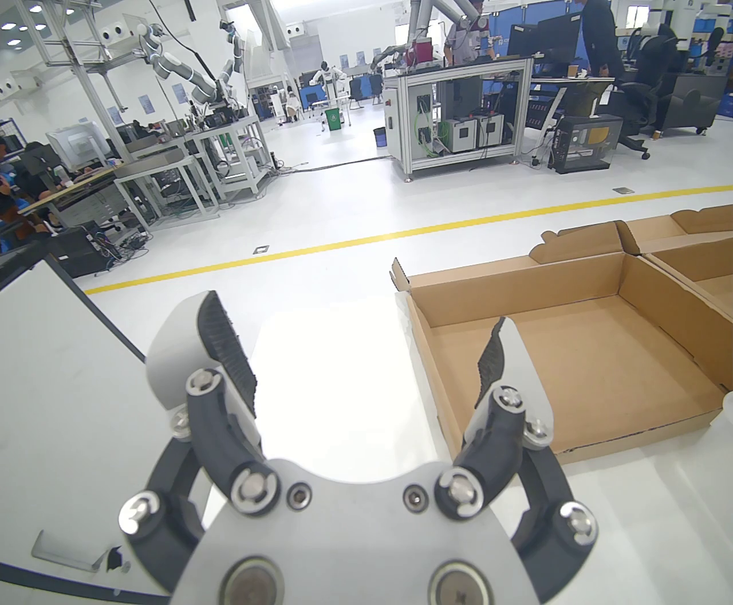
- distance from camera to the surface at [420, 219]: 2185 mm
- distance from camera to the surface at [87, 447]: 418 mm
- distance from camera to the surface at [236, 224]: 2801 mm
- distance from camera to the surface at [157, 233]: 3022 mm
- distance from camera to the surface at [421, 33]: 2470 mm
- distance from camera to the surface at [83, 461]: 408 mm
